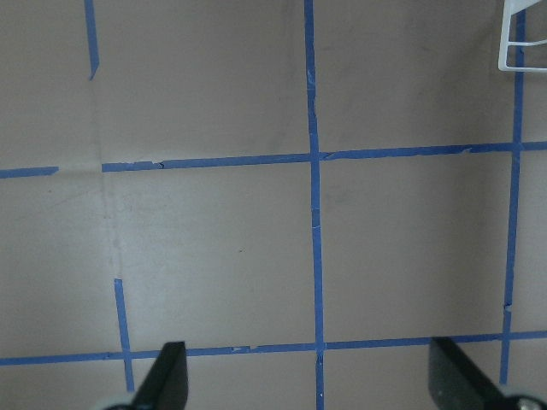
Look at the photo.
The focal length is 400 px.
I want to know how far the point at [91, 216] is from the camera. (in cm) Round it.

48 cm

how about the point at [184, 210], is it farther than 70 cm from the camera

no

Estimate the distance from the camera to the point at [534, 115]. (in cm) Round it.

46 cm

